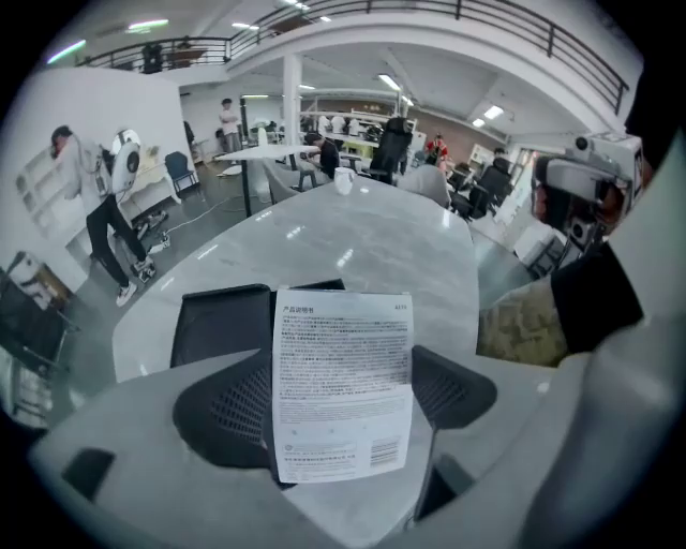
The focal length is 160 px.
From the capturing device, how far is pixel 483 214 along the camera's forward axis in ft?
5.239

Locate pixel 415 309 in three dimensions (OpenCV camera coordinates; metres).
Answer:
(0.150, 0.084, 0.317)

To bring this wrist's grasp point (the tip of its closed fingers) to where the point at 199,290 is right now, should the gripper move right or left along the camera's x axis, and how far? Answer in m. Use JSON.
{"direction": "left", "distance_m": 0.321}

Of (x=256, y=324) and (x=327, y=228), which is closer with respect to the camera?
(x=256, y=324)

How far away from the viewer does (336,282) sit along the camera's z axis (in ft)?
0.908

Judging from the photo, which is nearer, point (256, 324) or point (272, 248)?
point (256, 324)

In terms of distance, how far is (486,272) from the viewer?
1.663 metres

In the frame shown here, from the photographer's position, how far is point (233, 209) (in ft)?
6.231

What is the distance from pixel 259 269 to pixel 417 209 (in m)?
0.649

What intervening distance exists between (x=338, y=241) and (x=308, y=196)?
0.295 metres

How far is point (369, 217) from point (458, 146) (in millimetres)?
7103

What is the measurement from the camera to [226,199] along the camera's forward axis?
6.775ft

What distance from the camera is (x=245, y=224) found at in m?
0.441

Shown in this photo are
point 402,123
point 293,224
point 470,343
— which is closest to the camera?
point 470,343

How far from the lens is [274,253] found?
14.80 inches

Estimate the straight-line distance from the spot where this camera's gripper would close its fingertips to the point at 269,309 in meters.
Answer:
0.156

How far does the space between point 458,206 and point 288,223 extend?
202.5 centimetres

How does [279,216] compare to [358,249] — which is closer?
[358,249]

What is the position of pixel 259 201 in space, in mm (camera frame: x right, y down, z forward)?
(-1186, -964, 2044)

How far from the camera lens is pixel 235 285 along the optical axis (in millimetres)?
304

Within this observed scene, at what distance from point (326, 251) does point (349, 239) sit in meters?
0.083

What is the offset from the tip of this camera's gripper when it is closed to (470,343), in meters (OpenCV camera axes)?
(0.257, 0.104, 0.161)

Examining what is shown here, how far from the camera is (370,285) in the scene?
0.345m

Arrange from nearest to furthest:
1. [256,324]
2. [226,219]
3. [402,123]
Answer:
[256,324]
[402,123]
[226,219]

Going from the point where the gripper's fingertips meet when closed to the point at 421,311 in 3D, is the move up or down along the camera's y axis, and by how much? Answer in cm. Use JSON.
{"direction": "down", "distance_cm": 3.6}

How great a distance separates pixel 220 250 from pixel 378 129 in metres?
3.264

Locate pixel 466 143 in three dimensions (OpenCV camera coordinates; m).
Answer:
(4.450, -4.565, 4.091)
